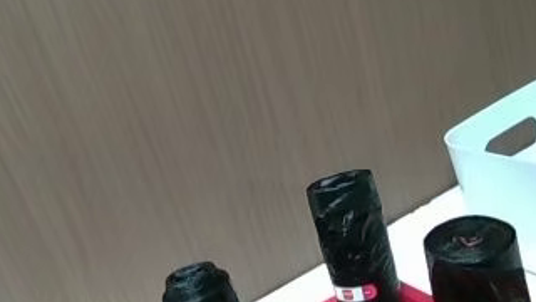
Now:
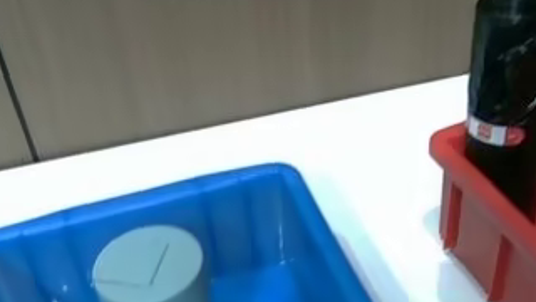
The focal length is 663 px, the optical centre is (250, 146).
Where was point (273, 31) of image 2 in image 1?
out of view
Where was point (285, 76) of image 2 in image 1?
out of view
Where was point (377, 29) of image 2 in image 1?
[159, 292]
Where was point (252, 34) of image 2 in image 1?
out of view
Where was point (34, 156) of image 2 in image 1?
out of view
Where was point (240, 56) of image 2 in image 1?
out of view
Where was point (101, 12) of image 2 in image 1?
out of view
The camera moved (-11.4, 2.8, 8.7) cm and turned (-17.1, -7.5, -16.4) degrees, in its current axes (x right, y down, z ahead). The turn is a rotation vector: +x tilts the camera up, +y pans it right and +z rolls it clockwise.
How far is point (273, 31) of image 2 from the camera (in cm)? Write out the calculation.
Same point in image 1: out of view, so can't triangulate
Depth: about 50.9 cm
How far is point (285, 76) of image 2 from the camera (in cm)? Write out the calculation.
Same point in image 1: out of view, so can't triangulate
Depth: about 53.3 cm
